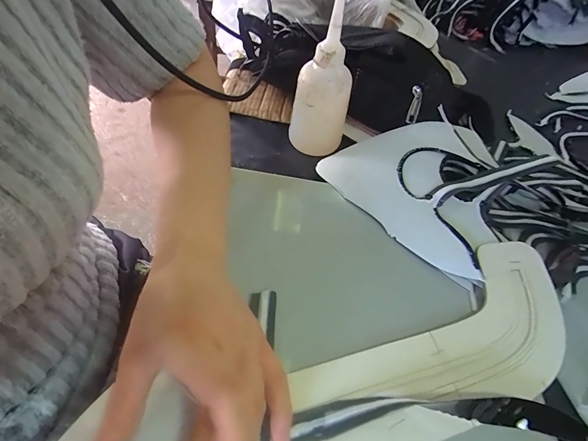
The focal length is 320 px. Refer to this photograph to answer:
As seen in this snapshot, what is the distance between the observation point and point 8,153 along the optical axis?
5.78 inches

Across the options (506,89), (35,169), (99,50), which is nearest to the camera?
(35,169)

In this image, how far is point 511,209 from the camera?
0.366 meters

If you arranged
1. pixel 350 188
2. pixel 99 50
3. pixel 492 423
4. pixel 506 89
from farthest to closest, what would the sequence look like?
pixel 506 89, pixel 350 188, pixel 99 50, pixel 492 423

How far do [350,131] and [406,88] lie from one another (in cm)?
8.3

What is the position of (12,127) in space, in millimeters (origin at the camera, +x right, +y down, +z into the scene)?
(-130, -43, 147)

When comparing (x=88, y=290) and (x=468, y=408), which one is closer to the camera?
(x=468, y=408)

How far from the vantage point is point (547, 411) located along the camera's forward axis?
0.216m

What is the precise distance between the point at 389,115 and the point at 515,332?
274 millimetres

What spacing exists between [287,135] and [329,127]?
0.240ft

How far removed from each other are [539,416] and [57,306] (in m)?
0.350

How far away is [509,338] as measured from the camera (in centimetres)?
25.0

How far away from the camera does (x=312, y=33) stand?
426 mm

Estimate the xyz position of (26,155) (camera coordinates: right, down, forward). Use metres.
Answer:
(-0.128, -0.031, 0.152)

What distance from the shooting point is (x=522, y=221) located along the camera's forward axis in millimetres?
358

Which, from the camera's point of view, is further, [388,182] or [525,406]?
[388,182]

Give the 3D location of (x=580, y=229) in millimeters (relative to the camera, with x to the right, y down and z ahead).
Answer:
(326, 10, 362)

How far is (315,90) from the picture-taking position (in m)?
0.326

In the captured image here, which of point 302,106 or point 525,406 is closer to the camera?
point 525,406

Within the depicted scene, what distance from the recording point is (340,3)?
28.3cm

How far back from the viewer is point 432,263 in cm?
28.8

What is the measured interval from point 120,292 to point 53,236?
0.612 feet

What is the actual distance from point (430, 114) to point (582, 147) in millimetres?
325
